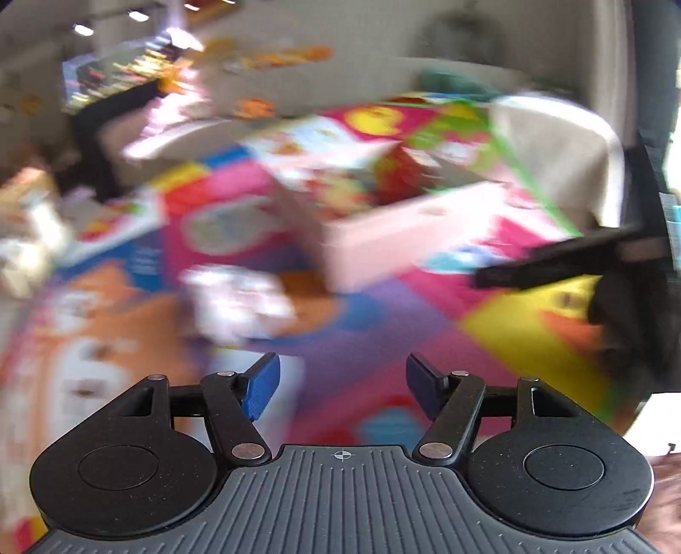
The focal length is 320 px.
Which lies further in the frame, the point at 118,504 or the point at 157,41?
the point at 157,41

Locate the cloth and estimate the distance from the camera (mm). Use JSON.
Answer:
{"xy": [238, 298], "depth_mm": 238}

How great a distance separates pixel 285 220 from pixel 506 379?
0.966ft

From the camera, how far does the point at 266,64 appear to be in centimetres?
147.5

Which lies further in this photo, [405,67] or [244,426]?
[405,67]

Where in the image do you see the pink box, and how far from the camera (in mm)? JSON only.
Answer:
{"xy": [383, 247], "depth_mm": 276}

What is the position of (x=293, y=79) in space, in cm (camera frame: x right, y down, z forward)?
(-24.4, -101.4, 135.1)

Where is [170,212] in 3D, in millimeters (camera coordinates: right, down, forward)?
(-275, -111, 451)

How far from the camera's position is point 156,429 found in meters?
0.060

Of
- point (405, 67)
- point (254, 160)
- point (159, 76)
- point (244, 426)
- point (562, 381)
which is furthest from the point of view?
point (159, 76)

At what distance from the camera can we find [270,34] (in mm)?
1465

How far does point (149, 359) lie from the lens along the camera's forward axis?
0.230 m

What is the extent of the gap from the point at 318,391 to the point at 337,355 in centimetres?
3.3

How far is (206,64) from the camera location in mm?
1575

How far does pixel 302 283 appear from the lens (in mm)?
297

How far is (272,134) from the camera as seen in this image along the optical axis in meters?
0.624

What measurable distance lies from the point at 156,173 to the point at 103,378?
1502 millimetres

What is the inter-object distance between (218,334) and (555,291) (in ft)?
0.995

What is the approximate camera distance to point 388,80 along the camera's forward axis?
1.117 m
